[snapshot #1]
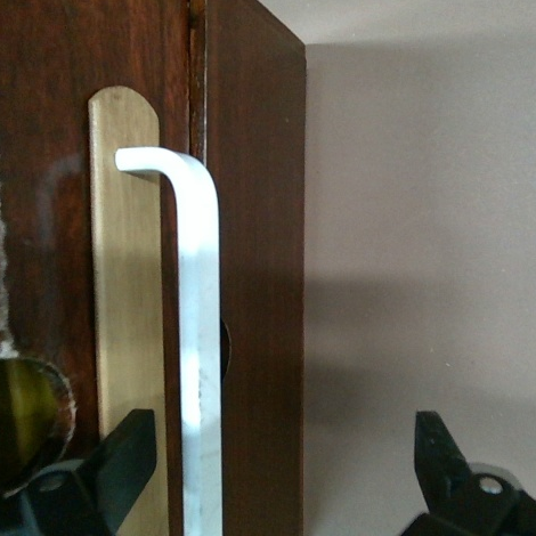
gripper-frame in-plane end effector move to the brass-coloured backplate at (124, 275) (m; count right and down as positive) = (-0.054, -0.060)
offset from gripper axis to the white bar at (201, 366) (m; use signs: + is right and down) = (-0.025, -0.033)
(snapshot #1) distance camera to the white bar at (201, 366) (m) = 0.140
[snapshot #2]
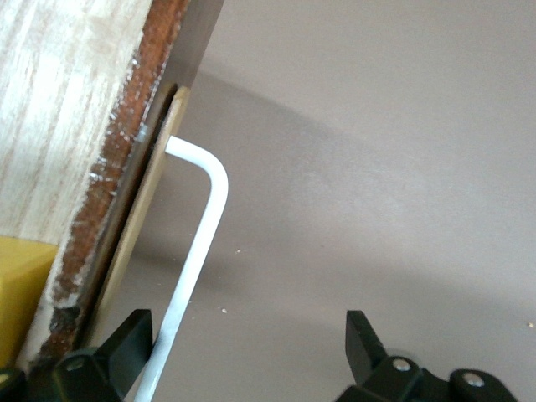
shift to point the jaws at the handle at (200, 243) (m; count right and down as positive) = (-0.017, -0.050)
